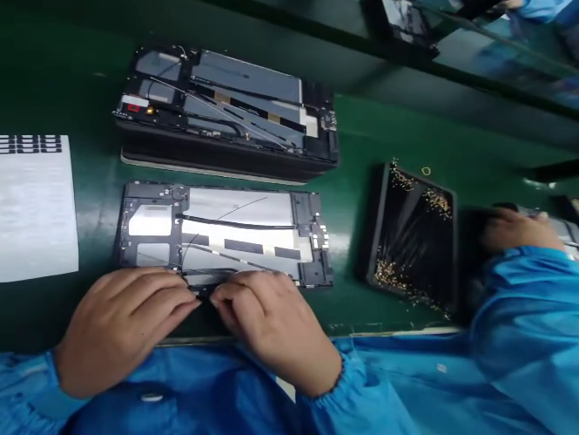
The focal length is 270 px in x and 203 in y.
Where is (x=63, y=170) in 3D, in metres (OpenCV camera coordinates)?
(-0.229, -0.061, 0.229)

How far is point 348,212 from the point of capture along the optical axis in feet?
1.515

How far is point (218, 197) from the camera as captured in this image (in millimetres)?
304

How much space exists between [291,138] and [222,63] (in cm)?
13.9

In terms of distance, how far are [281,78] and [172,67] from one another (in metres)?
0.136

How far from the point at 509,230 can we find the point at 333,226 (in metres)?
0.281

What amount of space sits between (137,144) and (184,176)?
8.0cm

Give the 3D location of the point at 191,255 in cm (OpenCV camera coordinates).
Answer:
(-10.0, 5.3, 27.8)

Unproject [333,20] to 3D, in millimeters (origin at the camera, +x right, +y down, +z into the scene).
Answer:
(136, -758, 756)

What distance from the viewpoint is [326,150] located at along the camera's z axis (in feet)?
1.044

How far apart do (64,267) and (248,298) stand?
0.178 metres

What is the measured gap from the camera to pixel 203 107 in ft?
0.802

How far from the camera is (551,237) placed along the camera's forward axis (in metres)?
0.525

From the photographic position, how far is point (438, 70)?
0.760 meters

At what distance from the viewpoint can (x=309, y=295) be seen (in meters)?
0.385

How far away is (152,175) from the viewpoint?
0.288 meters

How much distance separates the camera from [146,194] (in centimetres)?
25.8
